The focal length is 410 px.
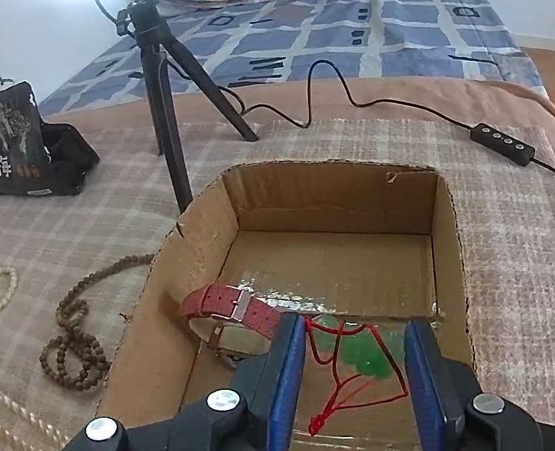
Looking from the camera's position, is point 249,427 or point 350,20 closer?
point 249,427

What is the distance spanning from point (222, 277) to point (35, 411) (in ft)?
0.619

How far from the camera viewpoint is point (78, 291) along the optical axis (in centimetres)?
32.9

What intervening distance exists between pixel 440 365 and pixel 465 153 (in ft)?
1.063

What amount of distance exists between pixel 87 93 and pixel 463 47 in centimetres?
72.3

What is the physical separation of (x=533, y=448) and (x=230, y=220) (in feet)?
0.917

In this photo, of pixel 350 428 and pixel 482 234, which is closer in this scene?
pixel 350 428

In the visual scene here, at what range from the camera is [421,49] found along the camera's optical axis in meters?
0.597

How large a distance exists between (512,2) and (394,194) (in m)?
1.456

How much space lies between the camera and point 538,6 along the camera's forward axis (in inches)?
45.68

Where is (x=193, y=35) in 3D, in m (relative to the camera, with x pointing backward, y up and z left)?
(-0.859, 0.431, 0.208)

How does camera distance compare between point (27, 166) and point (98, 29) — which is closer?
point (27, 166)

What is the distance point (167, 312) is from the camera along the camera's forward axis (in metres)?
0.244

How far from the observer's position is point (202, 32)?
0.859 metres

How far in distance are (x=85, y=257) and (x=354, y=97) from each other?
351 mm

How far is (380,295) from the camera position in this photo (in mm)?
261

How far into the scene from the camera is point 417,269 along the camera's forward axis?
0.884 ft

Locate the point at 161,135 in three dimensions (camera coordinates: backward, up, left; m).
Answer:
(-0.359, 0.080, 0.108)

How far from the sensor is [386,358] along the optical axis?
22.9cm

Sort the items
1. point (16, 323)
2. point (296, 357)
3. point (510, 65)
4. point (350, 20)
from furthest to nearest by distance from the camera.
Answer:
point (350, 20) → point (510, 65) → point (16, 323) → point (296, 357)

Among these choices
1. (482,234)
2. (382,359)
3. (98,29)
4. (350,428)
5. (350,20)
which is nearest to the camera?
(350,428)

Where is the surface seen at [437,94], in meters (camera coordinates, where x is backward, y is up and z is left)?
(-0.448, 0.160, -0.190)

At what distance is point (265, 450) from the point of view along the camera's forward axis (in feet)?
0.233
